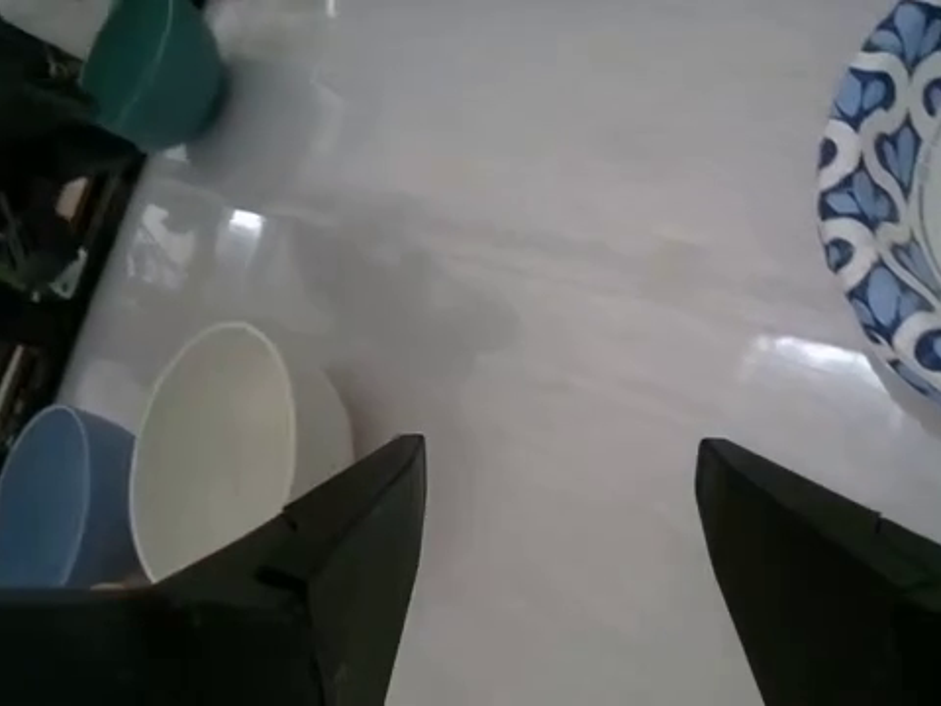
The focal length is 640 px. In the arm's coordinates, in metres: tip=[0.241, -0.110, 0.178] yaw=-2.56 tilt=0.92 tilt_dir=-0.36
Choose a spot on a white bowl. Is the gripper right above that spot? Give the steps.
White bowl: pixel (244, 438)
Where the gripper would land: (822, 533)
Gap right in the picture ≈ -0.302 m
Gap up in the picture ≈ 0.065 m
Picture right, in the arm's axes = (cos(yaw), sin(yaw)) = (cos(-2.56), sin(-2.56)) = (-0.836, -0.549)
Picture up, in the arm's axes = (-sin(yaw), cos(yaw)) = (0.549, -0.836)
Move = gap right · picture right + gap up · picture up = -0.302 · (-0.836, -0.549) + 0.065 · (0.549, -0.836) = (0.288, 0.111) m
Target = tip + move = (0.241, -0.110) + (0.288, 0.111) = (0.529, 0.001) m
Length of the move = √(0.288² + 0.111²) = 0.309 m
Lined up (within 0.02 m)? 0.309 ≥ 0.02, so no
